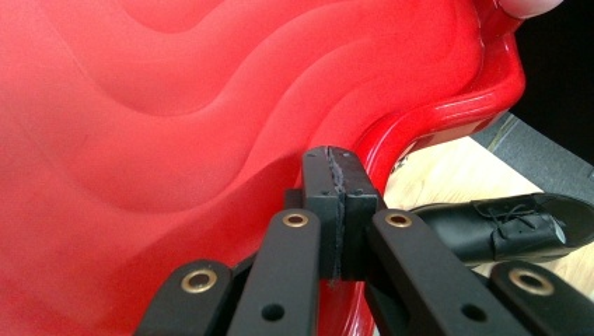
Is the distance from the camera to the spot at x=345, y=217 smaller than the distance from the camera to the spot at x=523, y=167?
Yes.
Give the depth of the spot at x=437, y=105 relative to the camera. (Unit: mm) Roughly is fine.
From where the picture was taken, the spot at x=437, y=105 is about 135 mm away.
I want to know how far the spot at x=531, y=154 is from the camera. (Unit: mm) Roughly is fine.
The spot at x=531, y=154 sits 1295 mm from the camera.
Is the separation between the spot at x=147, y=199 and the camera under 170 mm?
Yes.
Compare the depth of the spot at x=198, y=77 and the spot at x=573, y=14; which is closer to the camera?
For the spot at x=198, y=77 versus the spot at x=573, y=14, closer to the camera is the spot at x=198, y=77.
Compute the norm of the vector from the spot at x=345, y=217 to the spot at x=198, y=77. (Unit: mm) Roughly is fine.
Straight-line distance, the spot at x=345, y=217 to the spot at x=198, y=77: 65 mm.
